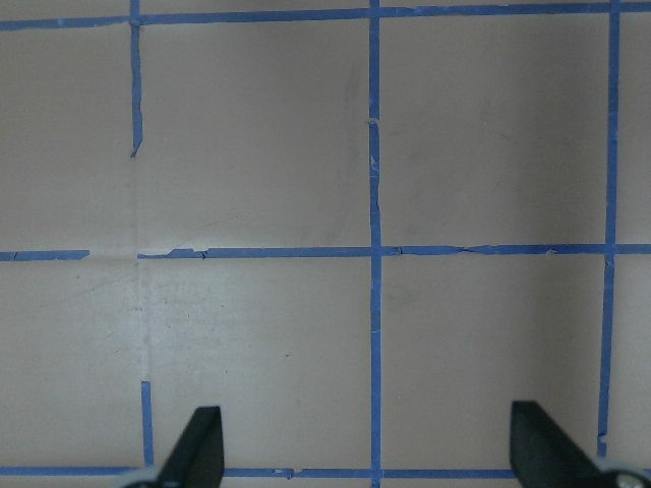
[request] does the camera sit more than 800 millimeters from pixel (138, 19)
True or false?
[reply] false
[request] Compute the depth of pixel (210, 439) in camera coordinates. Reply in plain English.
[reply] About 131 millimeters.
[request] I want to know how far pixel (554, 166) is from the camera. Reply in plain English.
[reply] About 478 millimeters from the camera.
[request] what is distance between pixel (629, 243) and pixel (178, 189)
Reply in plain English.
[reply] ~466 millimeters
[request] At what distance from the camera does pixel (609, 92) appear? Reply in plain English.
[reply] Close to 470 millimeters.
